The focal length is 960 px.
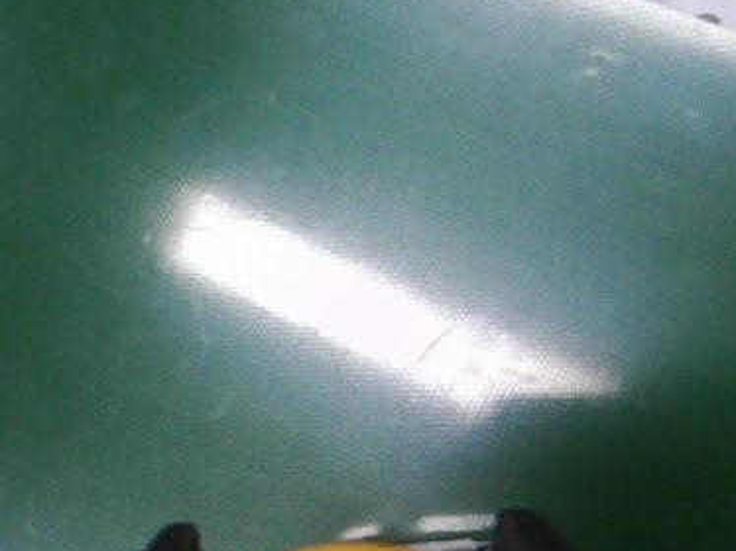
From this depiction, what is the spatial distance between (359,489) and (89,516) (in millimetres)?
52

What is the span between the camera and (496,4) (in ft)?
0.563

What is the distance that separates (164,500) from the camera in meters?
0.173

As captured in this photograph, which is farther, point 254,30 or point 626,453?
point 254,30

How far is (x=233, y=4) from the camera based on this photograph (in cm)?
18.4

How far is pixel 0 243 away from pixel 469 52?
0.318ft

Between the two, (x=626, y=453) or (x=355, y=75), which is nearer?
(x=626, y=453)

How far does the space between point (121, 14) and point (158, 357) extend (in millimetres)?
67

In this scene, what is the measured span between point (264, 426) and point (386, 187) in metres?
0.048

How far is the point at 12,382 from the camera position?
184mm

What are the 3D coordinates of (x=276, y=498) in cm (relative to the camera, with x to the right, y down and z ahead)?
(-1.6, 3.9, 16.8)

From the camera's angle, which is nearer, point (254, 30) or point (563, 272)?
point (563, 272)

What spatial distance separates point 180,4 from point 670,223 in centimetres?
9.9

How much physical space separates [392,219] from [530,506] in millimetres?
54

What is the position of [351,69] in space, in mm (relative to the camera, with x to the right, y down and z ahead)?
(-3, -37, 176)

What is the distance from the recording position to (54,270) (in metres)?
0.185

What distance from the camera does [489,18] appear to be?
0.172 meters

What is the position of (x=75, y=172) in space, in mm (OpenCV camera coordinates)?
(-56, -20, 187)

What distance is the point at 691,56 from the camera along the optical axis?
162mm

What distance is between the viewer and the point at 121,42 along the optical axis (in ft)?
0.620

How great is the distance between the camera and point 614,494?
154 millimetres
